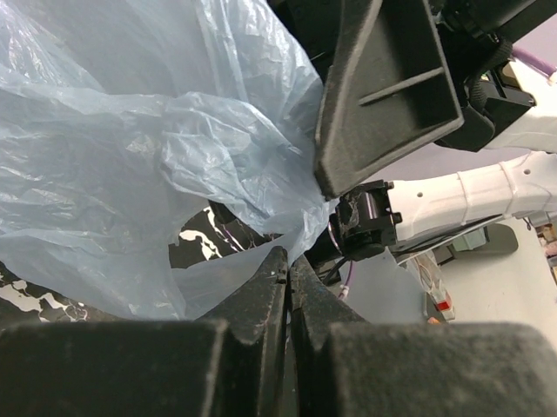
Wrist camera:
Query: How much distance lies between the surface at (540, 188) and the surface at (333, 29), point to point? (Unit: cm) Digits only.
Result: 35.4
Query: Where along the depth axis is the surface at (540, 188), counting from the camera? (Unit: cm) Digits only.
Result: 40.0
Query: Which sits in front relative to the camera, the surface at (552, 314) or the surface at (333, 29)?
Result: surface at (333, 29)
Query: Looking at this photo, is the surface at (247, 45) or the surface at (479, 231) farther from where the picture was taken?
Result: surface at (479, 231)
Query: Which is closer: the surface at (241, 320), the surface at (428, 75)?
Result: surface at (241, 320)
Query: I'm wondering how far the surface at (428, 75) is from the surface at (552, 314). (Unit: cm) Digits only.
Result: 293.7
